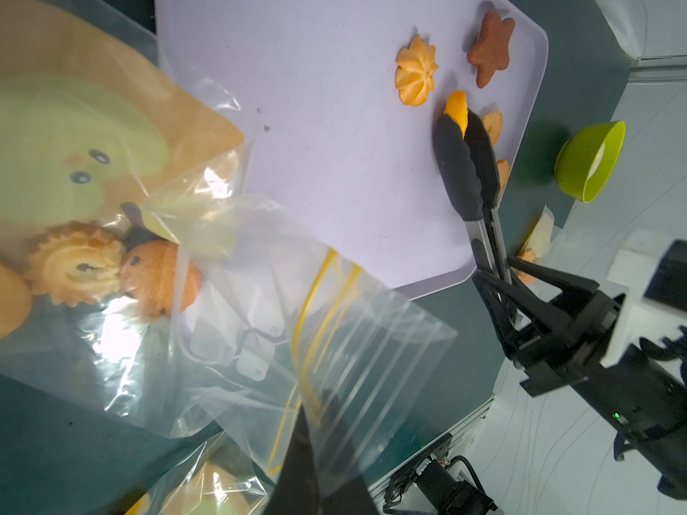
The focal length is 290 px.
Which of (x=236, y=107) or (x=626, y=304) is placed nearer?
(x=236, y=107)

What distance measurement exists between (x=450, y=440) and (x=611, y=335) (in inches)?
22.76

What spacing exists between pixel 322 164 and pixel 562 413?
815mm

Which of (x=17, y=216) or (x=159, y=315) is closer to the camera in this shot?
(x=17, y=216)

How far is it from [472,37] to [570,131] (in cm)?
32.8

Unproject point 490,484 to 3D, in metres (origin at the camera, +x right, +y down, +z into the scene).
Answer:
(0.394, 0.579, 0.847)

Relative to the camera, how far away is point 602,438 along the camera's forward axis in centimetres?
66.5

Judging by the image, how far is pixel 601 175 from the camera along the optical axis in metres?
0.49

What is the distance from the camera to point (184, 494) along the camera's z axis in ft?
0.78

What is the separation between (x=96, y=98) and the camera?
0.353 feet

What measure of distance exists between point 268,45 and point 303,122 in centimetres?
4.4

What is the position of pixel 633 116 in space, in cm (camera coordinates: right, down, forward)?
(54.3, -25.0, 58.9)

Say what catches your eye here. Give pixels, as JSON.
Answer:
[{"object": "clear resealable bag", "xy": [222, 312]}]

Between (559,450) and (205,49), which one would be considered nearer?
(205,49)

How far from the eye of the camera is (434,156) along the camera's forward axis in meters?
0.28

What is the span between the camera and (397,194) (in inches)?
10.59

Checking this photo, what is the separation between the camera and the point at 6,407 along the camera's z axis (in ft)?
0.46

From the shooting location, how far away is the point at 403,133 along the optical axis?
0.24 metres
